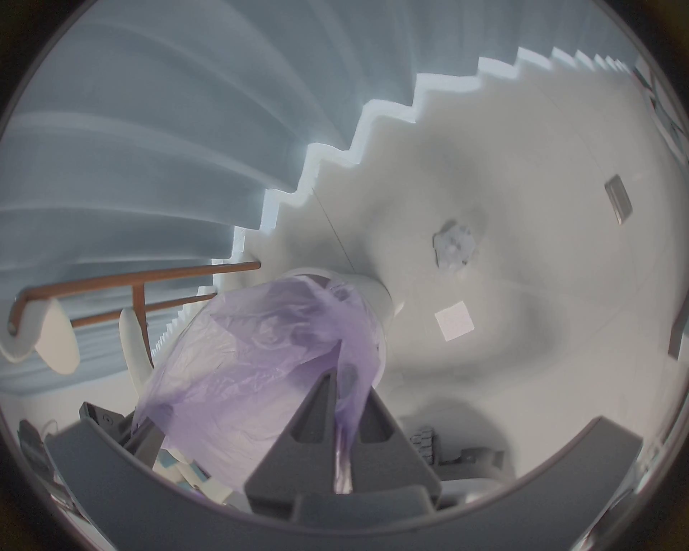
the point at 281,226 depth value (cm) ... 58.7
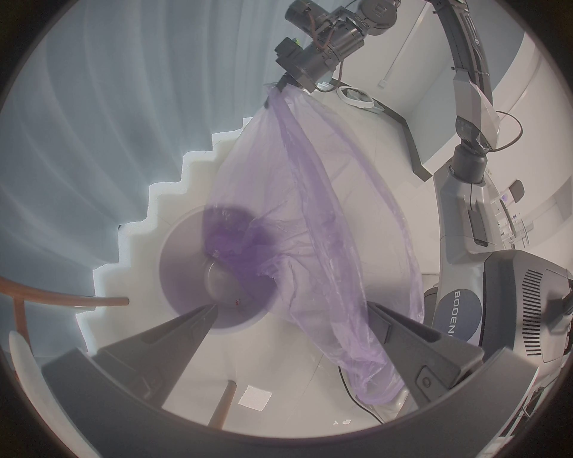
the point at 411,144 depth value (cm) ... 110.9
